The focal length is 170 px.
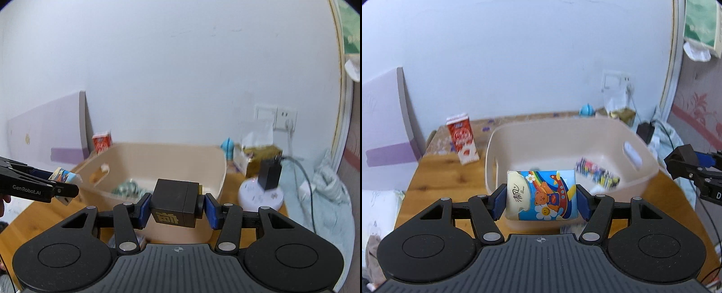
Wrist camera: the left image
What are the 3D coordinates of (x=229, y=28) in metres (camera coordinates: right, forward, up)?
(0.181, 0.443, 0.454)

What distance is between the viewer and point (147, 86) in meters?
0.628

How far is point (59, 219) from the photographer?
0.334 meters

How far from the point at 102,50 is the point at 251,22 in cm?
63.3

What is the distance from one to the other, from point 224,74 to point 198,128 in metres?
0.232

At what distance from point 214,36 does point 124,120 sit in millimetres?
523

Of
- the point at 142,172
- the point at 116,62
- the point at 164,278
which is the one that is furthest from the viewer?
the point at 116,62

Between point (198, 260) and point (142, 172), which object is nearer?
point (198, 260)

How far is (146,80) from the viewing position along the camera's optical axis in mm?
617

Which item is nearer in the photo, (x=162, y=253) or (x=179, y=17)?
(x=162, y=253)

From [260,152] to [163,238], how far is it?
35.2cm

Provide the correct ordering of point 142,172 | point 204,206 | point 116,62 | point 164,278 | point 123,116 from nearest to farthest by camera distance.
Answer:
point 164,278 → point 204,206 → point 142,172 → point 116,62 → point 123,116

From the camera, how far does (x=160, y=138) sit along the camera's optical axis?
2.361ft

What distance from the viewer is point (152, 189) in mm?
437

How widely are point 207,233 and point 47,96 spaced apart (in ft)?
3.862

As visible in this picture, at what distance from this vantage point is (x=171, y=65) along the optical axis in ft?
1.853

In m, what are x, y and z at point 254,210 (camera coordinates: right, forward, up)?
(0.159, 0.314, -0.107)

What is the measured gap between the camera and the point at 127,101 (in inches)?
26.70

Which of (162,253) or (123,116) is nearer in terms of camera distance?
(162,253)

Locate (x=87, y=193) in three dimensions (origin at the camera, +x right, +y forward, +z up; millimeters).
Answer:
(-161, 265, -62)

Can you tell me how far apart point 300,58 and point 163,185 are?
653 mm

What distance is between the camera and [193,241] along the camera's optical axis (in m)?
0.252

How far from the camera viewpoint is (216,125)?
2.050 feet
